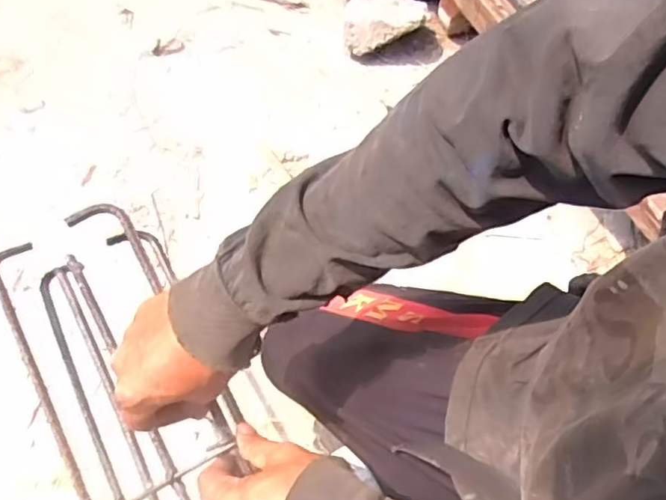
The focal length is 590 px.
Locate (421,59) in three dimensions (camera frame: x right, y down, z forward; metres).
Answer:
(0.147, -0.305, 0.957)

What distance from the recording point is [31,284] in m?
0.881

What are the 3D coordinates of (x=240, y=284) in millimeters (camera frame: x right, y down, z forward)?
(-56, 23, 395)

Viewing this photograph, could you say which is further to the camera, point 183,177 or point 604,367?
point 183,177

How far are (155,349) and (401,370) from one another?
0.689 ft

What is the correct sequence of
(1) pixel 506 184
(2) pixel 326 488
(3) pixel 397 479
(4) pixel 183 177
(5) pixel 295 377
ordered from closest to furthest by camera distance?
(1) pixel 506 184 < (2) pixel 326 488 < (3) pixel 397 479 < (5) pixel 295 377 < (4) pixel 183 177

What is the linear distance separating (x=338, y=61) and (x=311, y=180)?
23.65 inches

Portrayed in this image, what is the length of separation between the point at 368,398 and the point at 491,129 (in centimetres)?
31.7

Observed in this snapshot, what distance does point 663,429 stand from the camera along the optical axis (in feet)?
0.747

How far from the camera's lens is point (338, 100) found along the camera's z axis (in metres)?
0.944

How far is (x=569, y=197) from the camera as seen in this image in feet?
1.106

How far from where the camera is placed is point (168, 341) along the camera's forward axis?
1.424 ft

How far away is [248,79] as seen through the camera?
96.0 cm

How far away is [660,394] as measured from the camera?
0.231m

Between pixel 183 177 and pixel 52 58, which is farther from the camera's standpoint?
pixel 52 58

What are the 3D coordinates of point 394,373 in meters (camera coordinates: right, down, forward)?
(0.058, 0.112, 0.535)

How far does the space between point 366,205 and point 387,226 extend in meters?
0.018

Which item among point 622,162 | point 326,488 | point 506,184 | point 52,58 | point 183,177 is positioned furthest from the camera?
point 52,58

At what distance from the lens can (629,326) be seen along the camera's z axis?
304 mm

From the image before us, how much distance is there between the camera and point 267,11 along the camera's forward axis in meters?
1.004

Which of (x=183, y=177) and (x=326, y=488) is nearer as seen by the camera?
(x=326, y=488)

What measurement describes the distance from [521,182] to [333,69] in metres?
0.682

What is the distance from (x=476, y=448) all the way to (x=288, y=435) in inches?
13.69
